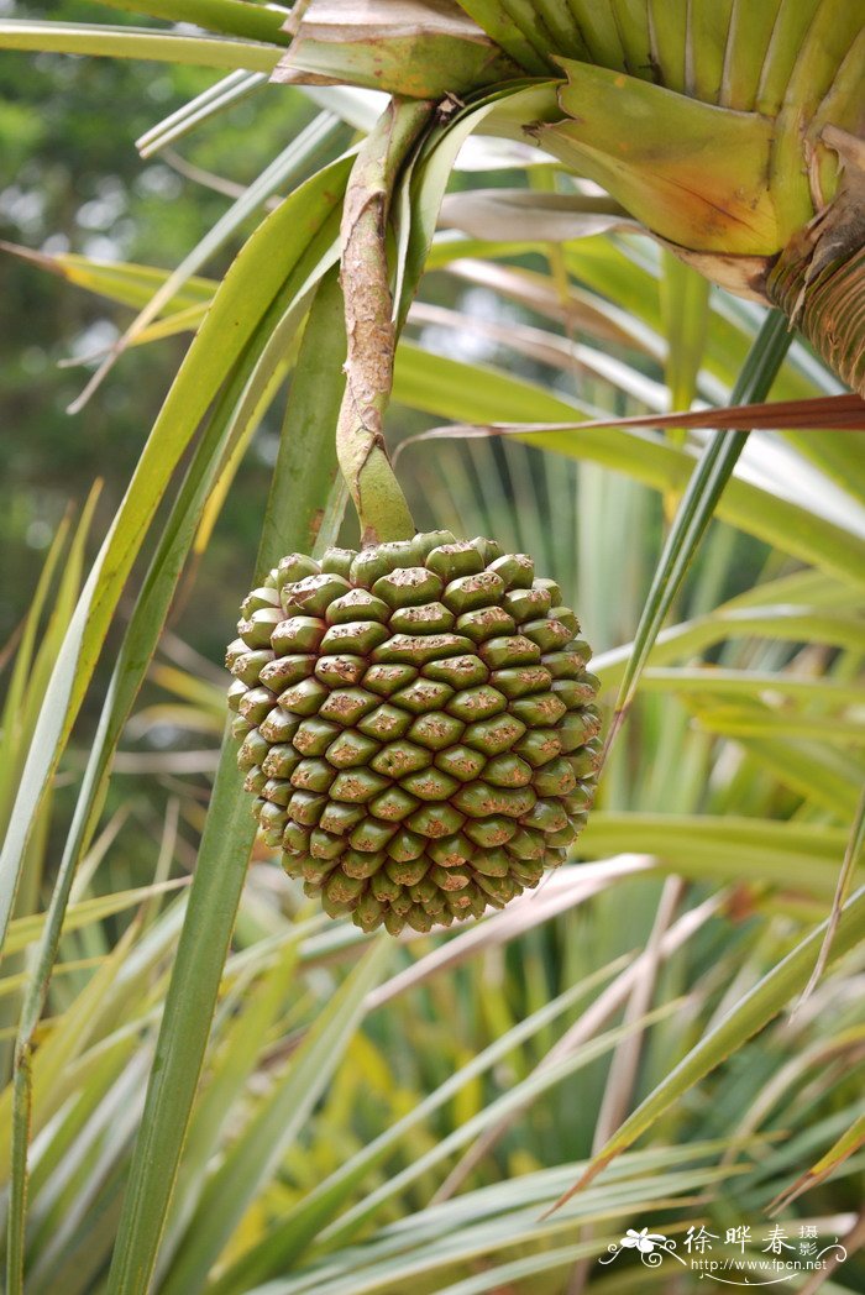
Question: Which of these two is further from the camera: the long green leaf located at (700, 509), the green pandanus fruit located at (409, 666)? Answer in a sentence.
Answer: Measured from the camera, the farther of the long green leaf located at (700, 509) and the green pandanus fruit located at (409, 666) is the long green leaf.

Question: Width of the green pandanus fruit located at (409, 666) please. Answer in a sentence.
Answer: Side to side, the width of the green pandanus fruit located at (409, 666) is about 5.4 inches.

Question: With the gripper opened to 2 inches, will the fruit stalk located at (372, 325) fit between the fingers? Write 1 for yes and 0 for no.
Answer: 1

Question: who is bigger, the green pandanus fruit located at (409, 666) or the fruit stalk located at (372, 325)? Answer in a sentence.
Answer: Comparing the green pandanus fruit located at (409, 666) and the fruit stalk located at (372, 325), the one that measures more along its longest axis is the green pandanus fruit.

